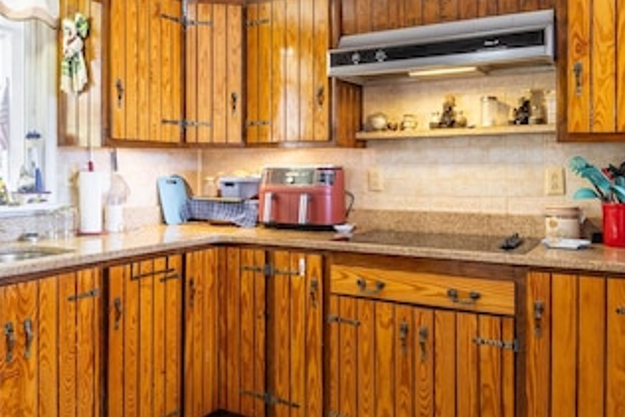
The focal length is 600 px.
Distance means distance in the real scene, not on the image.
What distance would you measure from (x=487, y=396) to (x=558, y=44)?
1399 mm

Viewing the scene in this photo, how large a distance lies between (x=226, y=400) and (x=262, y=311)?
1.65 ft

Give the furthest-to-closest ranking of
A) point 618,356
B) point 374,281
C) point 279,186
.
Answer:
point 279,186 → point 374,281 → point 618,356

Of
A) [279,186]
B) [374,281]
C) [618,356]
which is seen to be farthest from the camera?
[279,186]

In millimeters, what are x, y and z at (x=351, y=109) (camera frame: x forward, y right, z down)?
(3055, 181, -503)

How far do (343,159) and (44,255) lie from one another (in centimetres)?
171

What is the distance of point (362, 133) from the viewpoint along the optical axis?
3061 millimetres

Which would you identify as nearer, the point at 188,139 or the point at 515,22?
the point at 515,22

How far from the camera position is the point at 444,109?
9.74 feet

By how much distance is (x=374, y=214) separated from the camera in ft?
10.5

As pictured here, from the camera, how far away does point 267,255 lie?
9.10ft

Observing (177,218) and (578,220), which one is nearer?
(578,220)

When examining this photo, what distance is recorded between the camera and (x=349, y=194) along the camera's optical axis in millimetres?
3257

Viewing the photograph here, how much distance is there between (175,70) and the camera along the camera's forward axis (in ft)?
10.0

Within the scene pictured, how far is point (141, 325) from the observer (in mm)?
2420

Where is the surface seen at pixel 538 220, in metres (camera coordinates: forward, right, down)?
(2.84, 1.01, 0.05)

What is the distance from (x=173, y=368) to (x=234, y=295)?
453mm

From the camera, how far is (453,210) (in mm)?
3012

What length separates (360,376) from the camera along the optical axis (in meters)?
2.57

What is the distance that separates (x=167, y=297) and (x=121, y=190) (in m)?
0.85

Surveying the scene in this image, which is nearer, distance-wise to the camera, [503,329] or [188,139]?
[503,329]

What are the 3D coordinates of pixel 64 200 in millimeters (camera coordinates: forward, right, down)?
(2826, -1236, -39)

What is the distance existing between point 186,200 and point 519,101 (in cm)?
187
